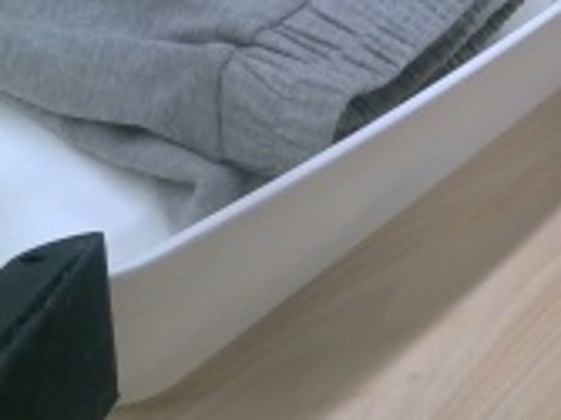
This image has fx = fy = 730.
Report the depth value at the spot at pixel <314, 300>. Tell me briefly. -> Close to 0.232 meters.
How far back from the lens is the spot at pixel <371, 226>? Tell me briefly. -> Looks like 0.230 meters.
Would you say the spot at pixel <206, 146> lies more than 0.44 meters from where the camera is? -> no
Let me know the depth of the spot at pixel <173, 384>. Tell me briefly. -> 0.214 meters.
